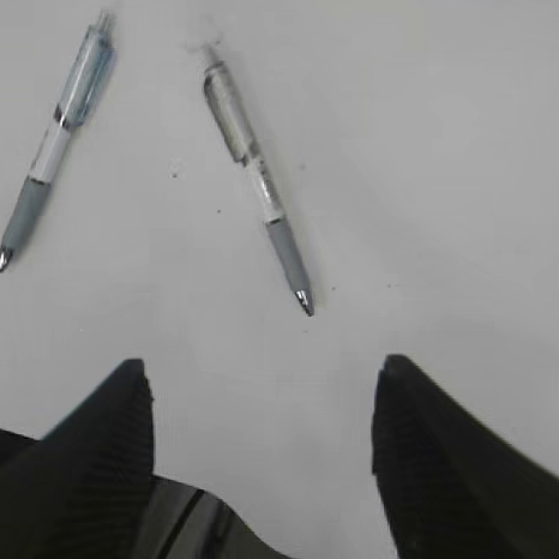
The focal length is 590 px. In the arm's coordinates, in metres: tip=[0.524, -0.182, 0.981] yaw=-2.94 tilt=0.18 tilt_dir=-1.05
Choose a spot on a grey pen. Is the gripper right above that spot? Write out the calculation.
Grey pen: pixel (220, 90)
Going straight down, the gripper lands at: (274, 207)
Gap right in the picture ~ -0.028 m
Gap up in the picture ~ 0.058 m
Picture right, in the arm's axes = (cos(yaw), sin(yaw)) = (cos(-2.94), sin(-2.94)) = (-0.980, -0.200)
Picture up, in the arm's axes = (-sin(yaw), cos(yaw)) = (0.200, -0.980)
Move = gap right * picture right + gap up * picture up = -0.028 * (-0.980, -0.200) + 0.058 * (0.200, -0.980) = (0.039, -0.051) m
Goal = tip + move = (0.524, -0.182) + (0.039, -0.051) = (0.563, -0.233) m
Distance to move = sqrt(0.039**2 + (-0.051)**2) = 0.064 m
Lined up (within 0.02 m)? 0.064 >= 0.02, so no
